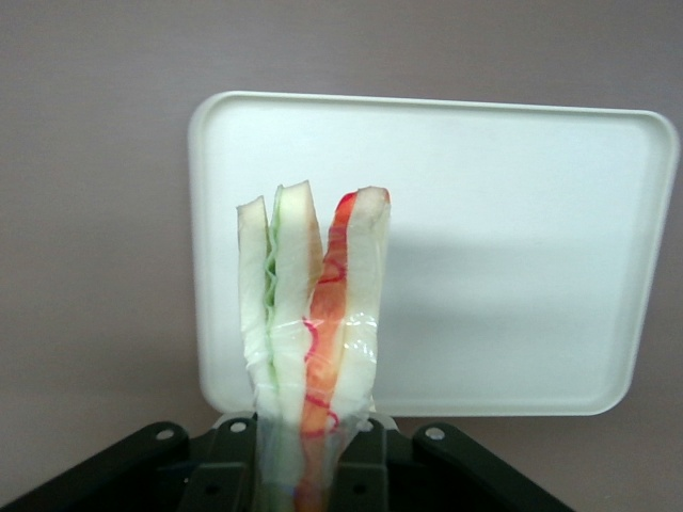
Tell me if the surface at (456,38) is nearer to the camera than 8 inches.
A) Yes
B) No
B) No
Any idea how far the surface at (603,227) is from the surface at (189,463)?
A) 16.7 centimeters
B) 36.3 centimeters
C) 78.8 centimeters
B) 36.3 centimeters
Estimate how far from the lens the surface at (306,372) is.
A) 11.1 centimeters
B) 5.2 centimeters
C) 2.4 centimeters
A) 11.1 centimeters
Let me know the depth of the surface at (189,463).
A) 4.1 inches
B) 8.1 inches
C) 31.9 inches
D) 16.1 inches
A) 4.1 inches
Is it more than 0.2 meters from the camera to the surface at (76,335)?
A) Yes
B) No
A) Yes
